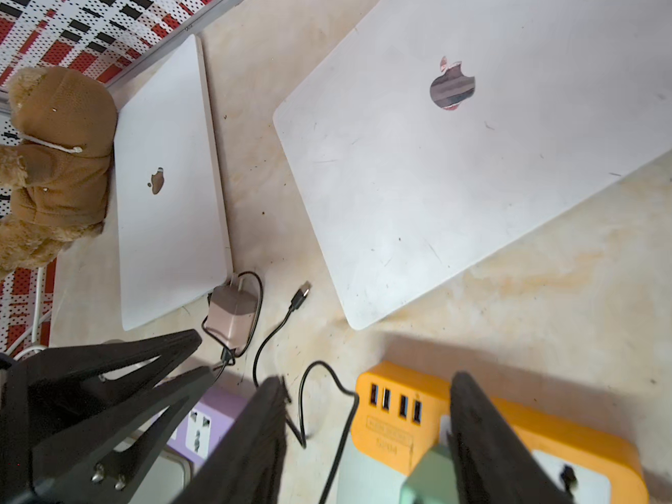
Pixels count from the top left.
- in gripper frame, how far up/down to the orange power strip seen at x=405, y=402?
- down 115 millimetres
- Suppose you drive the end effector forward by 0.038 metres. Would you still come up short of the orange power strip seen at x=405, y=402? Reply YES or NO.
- YES
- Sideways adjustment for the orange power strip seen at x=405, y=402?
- right 27 millimetres
